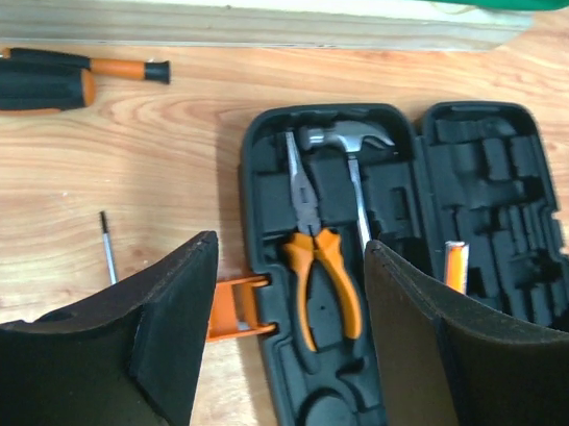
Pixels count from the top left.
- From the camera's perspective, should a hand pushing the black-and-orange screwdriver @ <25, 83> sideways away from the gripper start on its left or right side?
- right
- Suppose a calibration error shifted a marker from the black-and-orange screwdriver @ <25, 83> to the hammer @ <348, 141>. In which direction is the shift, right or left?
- right
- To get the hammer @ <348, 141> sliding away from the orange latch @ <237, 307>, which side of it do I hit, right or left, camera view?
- left
